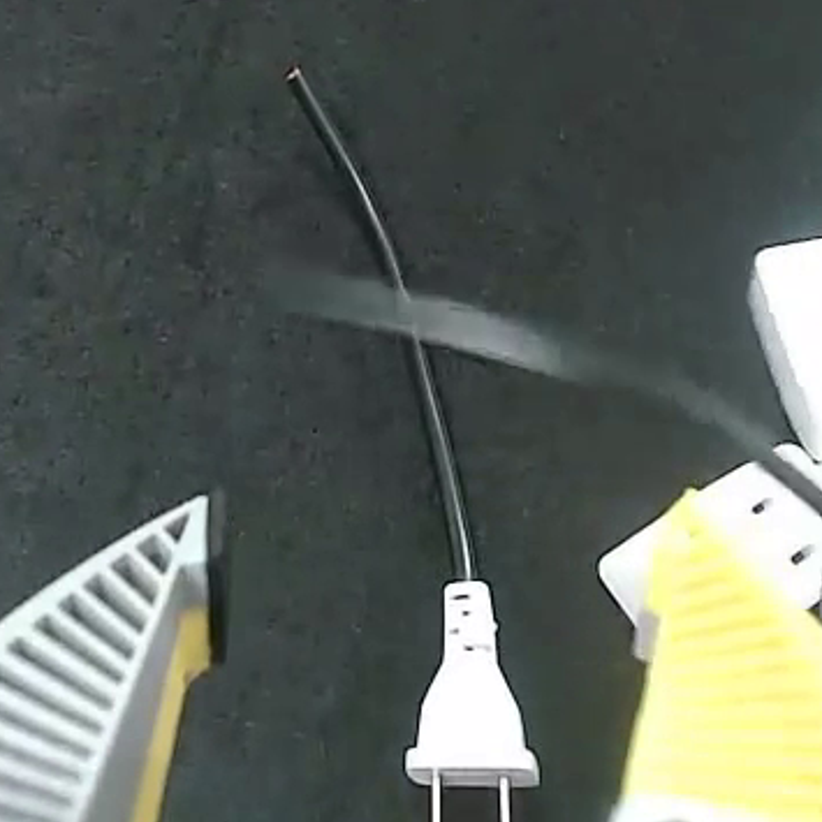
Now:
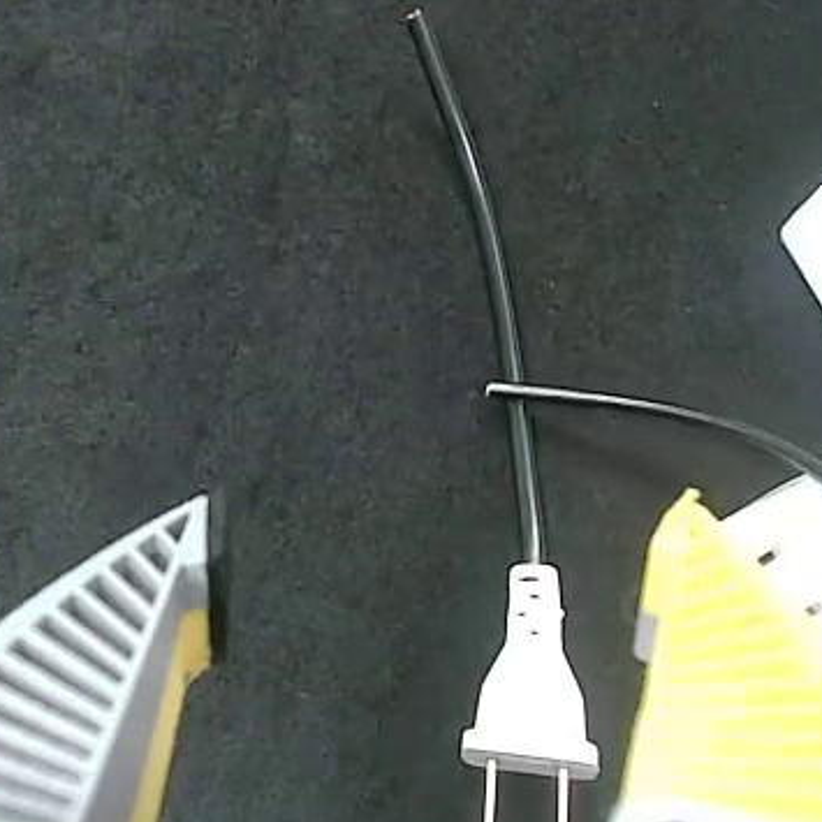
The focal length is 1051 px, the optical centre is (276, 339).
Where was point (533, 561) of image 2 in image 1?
[465, 579]
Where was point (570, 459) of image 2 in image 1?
[494, 480]
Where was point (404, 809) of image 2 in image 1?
out of view
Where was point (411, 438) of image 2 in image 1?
[343, 468]
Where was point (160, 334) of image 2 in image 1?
[96, 382]
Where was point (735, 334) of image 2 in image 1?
[646, 350]
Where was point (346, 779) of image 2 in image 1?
[295, 804]
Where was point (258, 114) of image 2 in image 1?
[181, 165]
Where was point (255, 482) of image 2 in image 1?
hidden
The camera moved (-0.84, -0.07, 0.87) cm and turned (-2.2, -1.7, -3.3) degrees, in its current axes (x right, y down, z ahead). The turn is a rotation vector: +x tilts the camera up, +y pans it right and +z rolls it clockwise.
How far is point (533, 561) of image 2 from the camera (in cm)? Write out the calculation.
Same point in image 1: (465, 579)
Lens distortion: small
Without the rotation = (465, 579) rotated by (2.2, 1.7, 3.3) degrees = (483, 549)
Disparity in x = 483 - 533 = -50 px
Pixels from centre = 483 - 276 = 207 px
Depth = (focal length × move right - pixels from centre × move ahead) / disparity = (1051 × (-0.84) - 207 × 0.87) / (-50) = (-882.84 - 180.09) / (-50) = -1062.93 / (-50) = 21.3 cm
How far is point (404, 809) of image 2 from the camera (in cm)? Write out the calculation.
Same point in image 1: out of view, so can't triangulate
Depth by eye ≈ 19.8 cm
